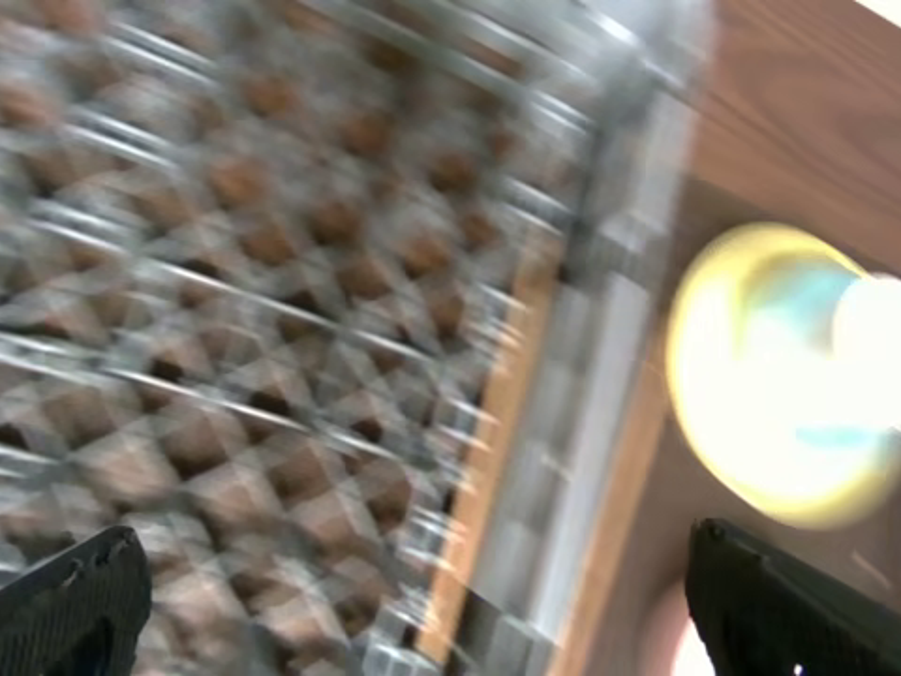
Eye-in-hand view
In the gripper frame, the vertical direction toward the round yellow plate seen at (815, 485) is down.
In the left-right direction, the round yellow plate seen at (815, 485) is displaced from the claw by 27.4 centimeters right.
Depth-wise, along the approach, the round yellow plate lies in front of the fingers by 25.3 centimeters.
